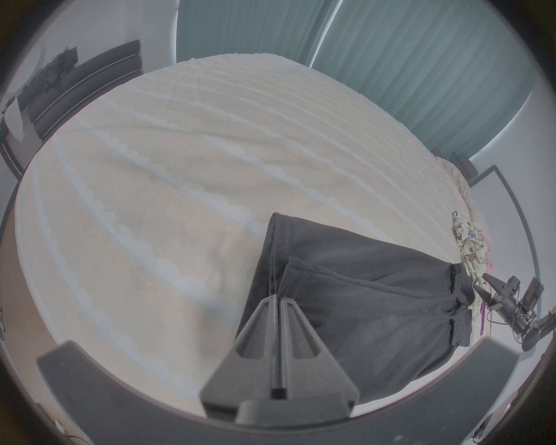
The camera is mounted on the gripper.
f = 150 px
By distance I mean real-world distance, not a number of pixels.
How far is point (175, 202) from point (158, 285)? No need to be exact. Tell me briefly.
I'd say 8 centimetres.
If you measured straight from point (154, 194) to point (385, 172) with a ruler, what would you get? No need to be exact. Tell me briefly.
About 40 centimetres apart.
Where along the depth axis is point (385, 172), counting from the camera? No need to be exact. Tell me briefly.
Around 28 centimetres.
